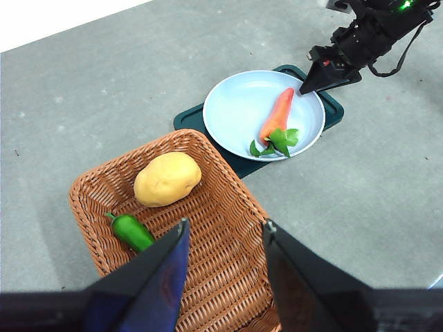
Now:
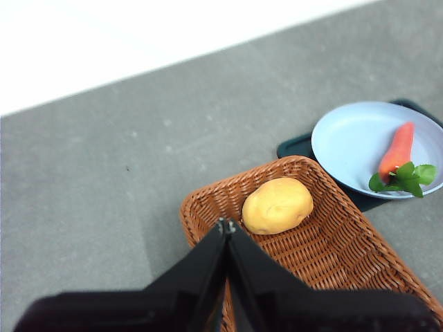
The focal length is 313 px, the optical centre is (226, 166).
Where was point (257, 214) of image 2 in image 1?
[146, 190]
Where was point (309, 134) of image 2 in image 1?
[203, 104]
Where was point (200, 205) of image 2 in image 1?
[91, 187]
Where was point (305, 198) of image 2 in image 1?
[192, 170]
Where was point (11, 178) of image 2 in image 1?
out of view
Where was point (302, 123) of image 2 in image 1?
[198, 93]
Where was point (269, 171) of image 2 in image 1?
[159, 146]
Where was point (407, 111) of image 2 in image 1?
[289, 78]
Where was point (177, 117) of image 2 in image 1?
[69, 93]
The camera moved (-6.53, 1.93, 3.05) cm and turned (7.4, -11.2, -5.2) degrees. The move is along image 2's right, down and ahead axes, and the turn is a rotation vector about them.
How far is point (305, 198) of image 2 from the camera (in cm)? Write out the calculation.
Same point in image 1: (192, 170)
Lens distortion: small
Corrected for the turn = (192, 170) rotated by (-7.4, 11.2, 5.2) degrees = (251, 210)
Shift in x = 251 - 305 = -54 px
Pixels from centre = 251 - 226 = 25 px
Depth = (focal length * move right - pixels from centre * move ahead) / shift = (313 * (-6.53) - 25 * 3.05) / (-54) = (-2043.89 - 76.25) / (-54) = -2120.14 / (-54) = 39.3 cm
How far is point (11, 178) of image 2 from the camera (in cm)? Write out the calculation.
Same point in image 1: out of view, so can't triangulate
Estimated depth ≈ 56.1 cm
